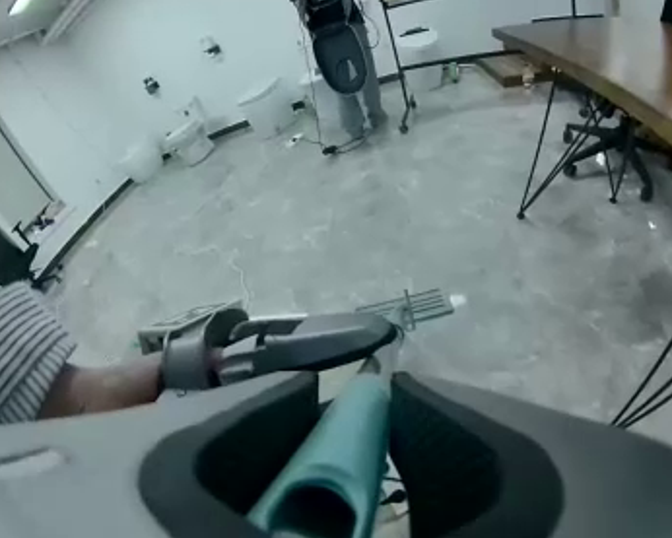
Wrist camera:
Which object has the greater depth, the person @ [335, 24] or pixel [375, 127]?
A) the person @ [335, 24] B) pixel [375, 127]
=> B)
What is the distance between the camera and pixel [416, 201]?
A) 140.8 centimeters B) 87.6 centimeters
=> A)
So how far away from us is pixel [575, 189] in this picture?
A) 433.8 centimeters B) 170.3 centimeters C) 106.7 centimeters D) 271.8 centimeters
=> C)
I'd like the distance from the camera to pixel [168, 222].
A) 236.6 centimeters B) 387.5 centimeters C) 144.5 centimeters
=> A)
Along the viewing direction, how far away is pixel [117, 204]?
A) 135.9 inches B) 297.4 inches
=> A)
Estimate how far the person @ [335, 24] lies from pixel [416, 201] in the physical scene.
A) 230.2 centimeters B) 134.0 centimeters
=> B)
